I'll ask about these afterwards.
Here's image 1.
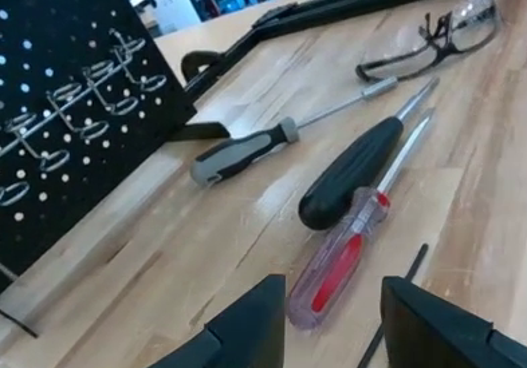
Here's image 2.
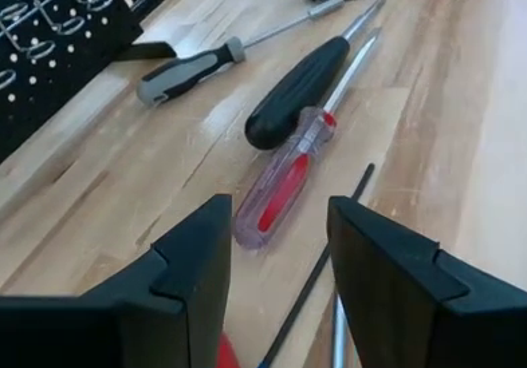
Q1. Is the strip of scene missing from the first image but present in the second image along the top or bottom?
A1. bottom

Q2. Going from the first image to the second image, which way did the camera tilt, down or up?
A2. down

